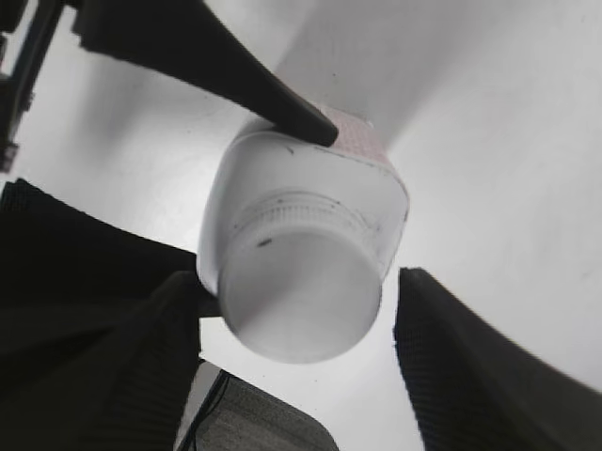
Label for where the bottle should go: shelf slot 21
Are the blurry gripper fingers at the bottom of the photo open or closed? They are open.
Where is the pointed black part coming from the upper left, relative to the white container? Its tip is right next to the upper edge of the white container.
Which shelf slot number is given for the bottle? Slot 21
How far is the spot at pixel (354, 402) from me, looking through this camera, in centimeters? 28.2
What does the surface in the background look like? It is a plain, pale whitish-grey surface.
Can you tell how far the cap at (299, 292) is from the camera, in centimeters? 10.5
